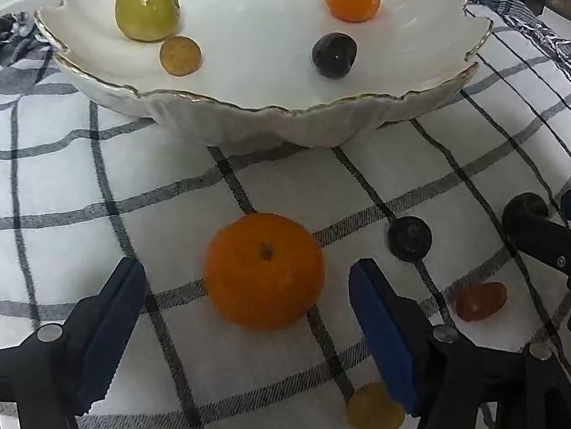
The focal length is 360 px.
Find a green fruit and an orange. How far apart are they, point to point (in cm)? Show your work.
Green fruit: at (145, 3), depth ≈ 21.3 cm
Orange: at (264, 264), depth ≈ 12.1 cm
Gap across the image ≈ 16.3 cm
Depth gap = 21.3 - 12.1 = 9.2 cm
Total distance = sqrt(gap across the image^2 + depth gap^2) = sqrt(16.3^2 + 9.2^2) = 18.7 cm
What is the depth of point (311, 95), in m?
0.209
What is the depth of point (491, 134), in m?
0.202
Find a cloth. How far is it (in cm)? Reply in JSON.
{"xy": [30, 186], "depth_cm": 18.2}
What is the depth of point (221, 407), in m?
0.120
